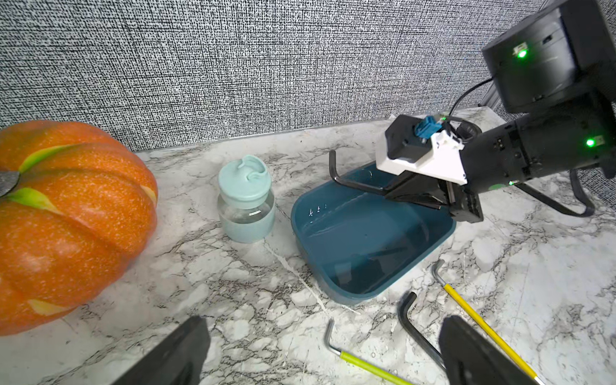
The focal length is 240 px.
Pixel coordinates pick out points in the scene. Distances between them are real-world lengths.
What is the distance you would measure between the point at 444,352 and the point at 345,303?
23.3cm

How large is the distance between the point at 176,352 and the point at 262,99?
480mm

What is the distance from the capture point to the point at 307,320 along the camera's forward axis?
1.039ft

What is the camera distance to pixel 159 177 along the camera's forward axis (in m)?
0.42

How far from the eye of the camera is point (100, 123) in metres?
0.43

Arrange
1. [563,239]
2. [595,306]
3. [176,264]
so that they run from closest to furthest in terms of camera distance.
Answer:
[176,264] < [595,306] < [563,239]

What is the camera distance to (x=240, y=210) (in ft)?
1.03

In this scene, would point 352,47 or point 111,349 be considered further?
point 352,47

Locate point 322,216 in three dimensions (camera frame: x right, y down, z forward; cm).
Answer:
(2.5, 3.8, 40.7)

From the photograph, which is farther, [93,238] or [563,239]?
[563,239]

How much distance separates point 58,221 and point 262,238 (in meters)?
0.21

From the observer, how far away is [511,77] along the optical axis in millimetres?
180

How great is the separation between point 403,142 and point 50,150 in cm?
35.4

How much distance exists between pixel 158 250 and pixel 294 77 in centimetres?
37.4

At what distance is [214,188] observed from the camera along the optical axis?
42.2 centimetres

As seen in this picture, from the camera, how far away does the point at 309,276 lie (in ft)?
1.15

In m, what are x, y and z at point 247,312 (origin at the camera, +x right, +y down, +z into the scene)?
(-0.075, 0.142, 0.314)

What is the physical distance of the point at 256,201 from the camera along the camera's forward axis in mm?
312

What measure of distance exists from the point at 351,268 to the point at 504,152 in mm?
235

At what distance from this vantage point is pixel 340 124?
0.61 meters

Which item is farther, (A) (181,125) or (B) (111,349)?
(A) (181,125)

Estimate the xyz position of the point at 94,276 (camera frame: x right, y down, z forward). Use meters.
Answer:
(-0.211, 0.078, 0.252)

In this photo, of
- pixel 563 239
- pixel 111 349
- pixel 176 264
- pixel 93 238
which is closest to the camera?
pixel 93 238
